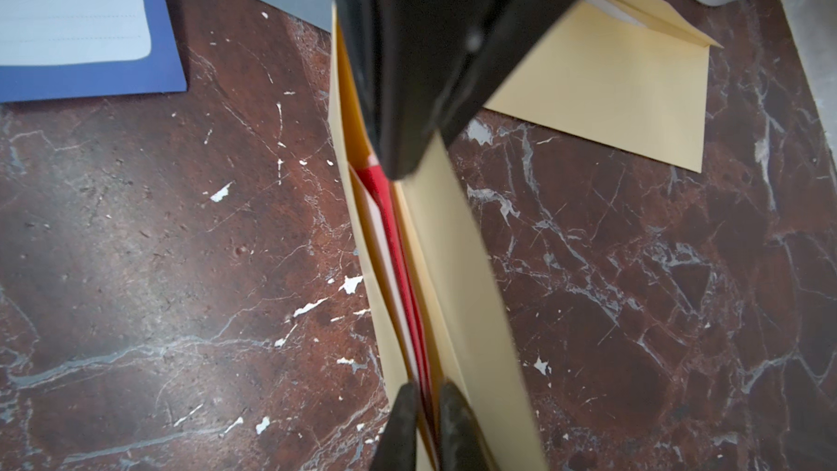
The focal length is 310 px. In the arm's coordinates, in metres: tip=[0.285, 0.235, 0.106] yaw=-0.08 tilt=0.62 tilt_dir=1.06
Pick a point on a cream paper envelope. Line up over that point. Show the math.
Cream paper envelope: at (610, 80)
Going straight down, the gripper lands at: (381, 323)
Offset right in the image: about 0.173 m
Offset up in the image: about 0.165 m
Image right, in the arm's axes = (cos(yaw), sin(yaw)) = (cos(-0.08), sin(-0.08)) = (0.997, -0.080)
Image up, in the arm's axes = (-sin(yaw), cos(yaw)) = (0.080, 0.997)
Move = offset right * image right + offset up * image up = 0.173 * (0.997, -0.080) + 0.165 * (0.080, 0.997) = (0.186, 0.151) m
Target = tip + move = (0.285, 0.235) + (0.186, 0.151) = (0.471, 0.386) m
Length of the move = sqrt(0.186^2 + 0.151^2) = 0.240 m
Lined up to begin with (within 0.02 m)? 0.240 >= 0.02, so no
